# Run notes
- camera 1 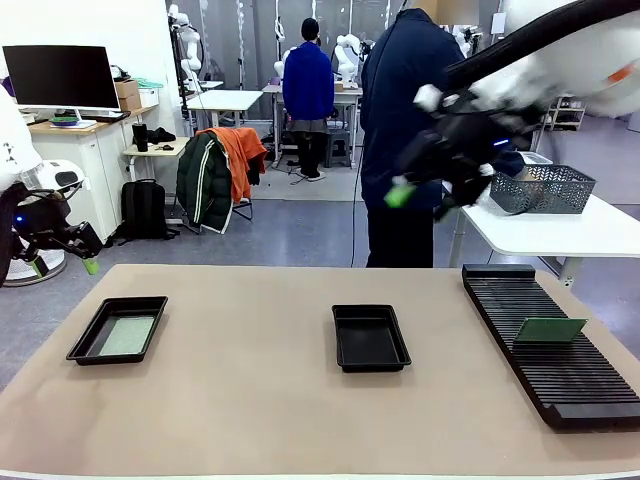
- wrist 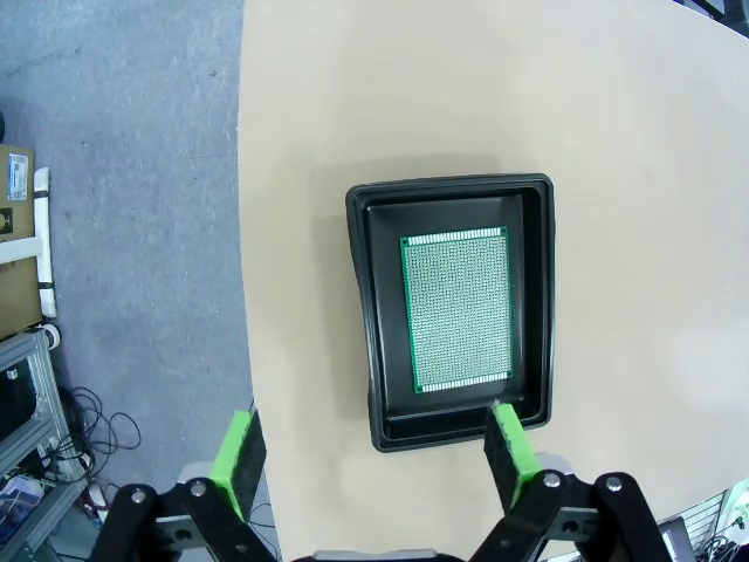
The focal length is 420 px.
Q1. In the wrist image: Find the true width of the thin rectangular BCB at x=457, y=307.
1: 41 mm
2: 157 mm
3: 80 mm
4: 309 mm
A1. 3

